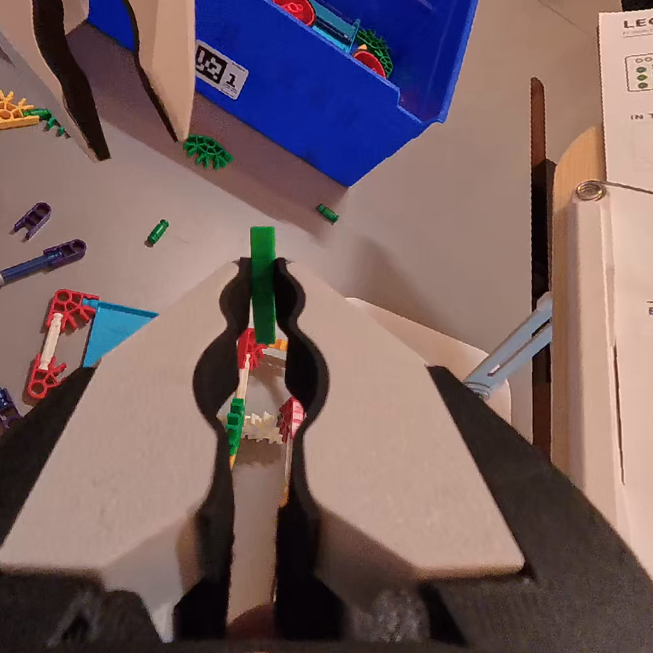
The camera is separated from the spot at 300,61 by 34 cm.
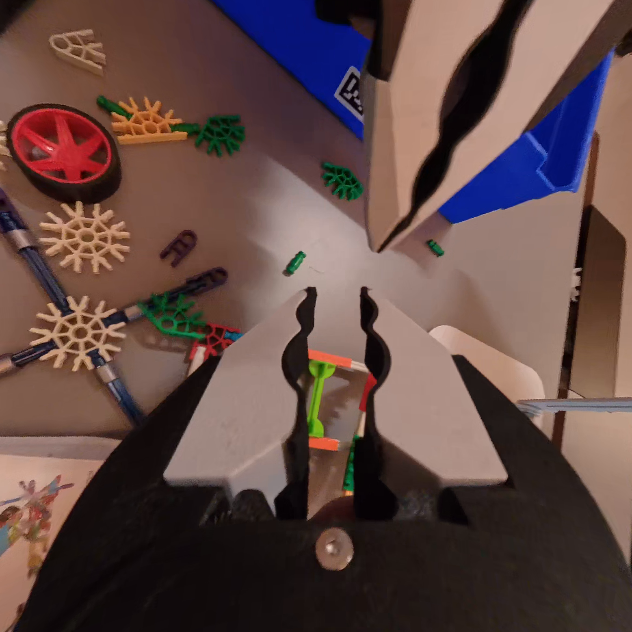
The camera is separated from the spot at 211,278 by 21 cm.
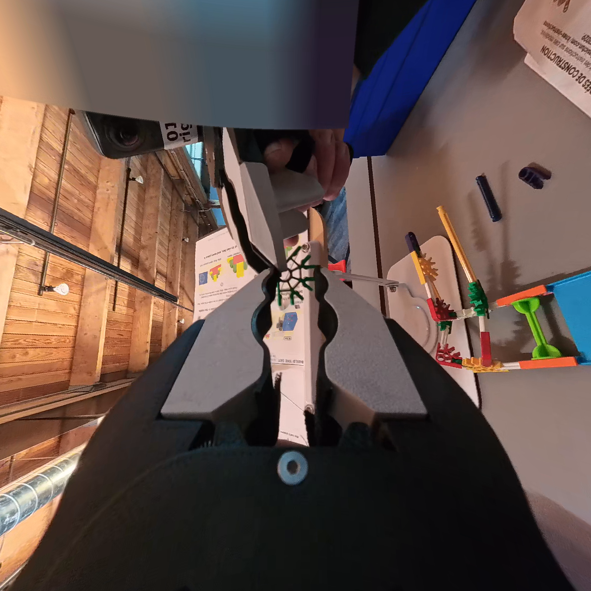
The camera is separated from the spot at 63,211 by 292 cm.
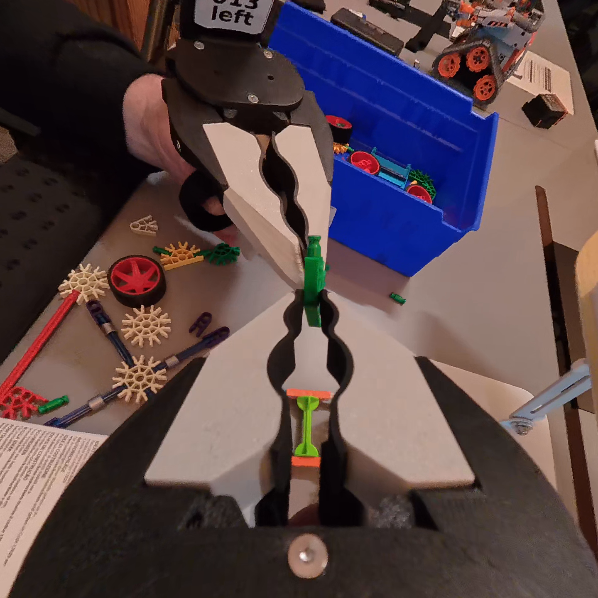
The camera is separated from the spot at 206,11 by 19 cm.
